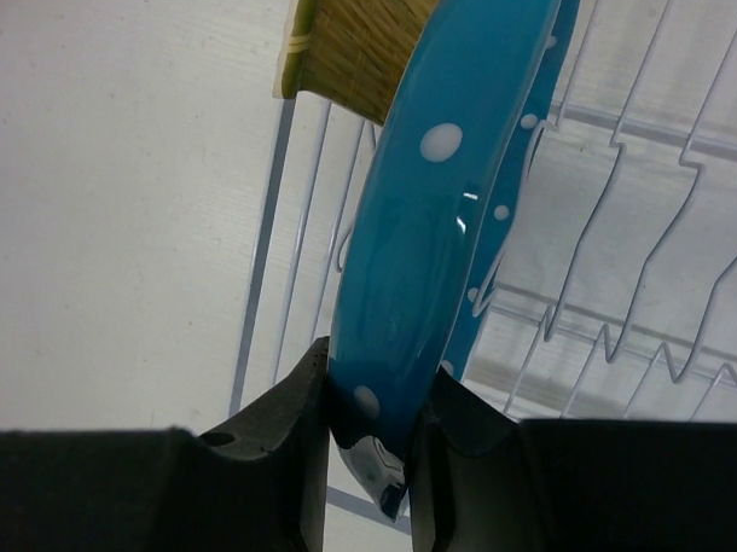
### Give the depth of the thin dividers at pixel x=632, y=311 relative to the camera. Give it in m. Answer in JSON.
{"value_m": 0.260}

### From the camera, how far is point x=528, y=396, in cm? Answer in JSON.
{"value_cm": 29.2}

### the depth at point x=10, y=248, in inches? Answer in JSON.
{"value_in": 14.4}

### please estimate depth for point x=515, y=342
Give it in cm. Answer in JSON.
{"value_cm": 28.5}

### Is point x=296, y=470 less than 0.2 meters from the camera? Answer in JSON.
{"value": true}

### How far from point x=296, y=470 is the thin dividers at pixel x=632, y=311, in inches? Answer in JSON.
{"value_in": 9.5}

